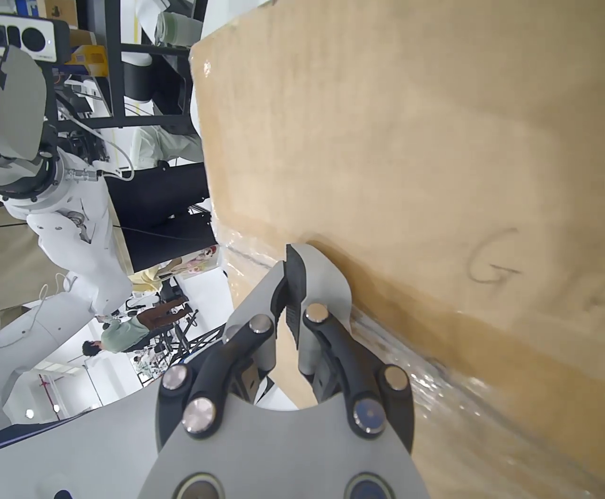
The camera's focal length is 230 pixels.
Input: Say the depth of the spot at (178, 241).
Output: approx. 0.827 m
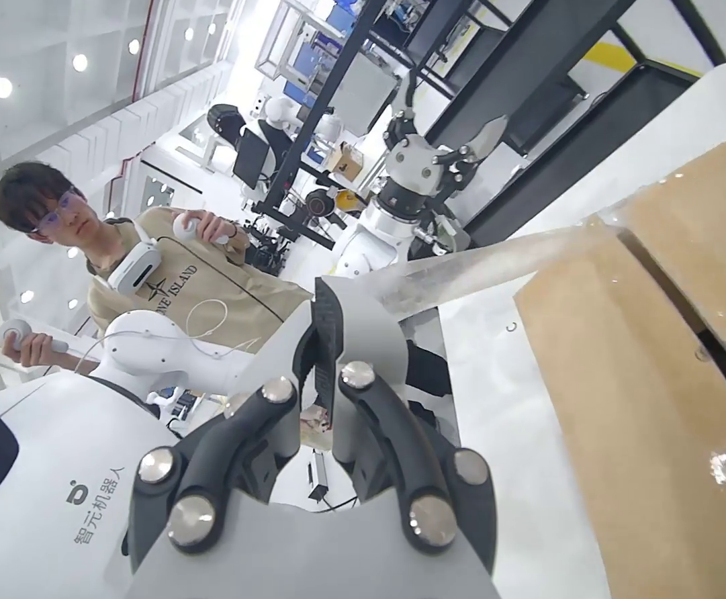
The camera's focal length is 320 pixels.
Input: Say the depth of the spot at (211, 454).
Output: approx. 0.066 m
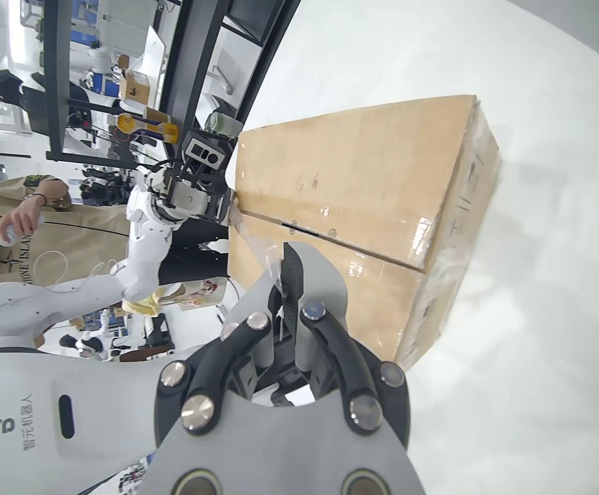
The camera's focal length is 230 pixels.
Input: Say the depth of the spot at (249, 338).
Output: approx. 0.075 m
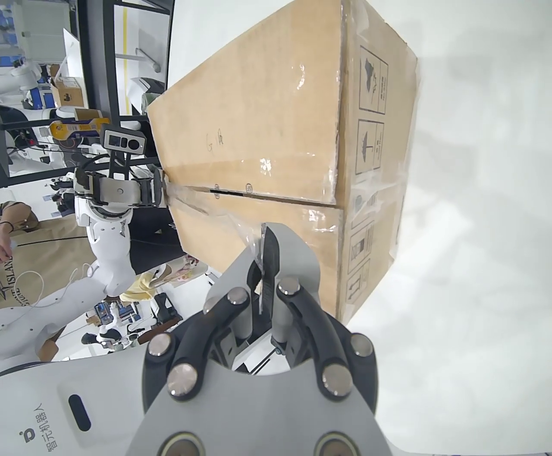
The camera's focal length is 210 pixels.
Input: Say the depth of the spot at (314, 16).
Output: approx. 0.106 m
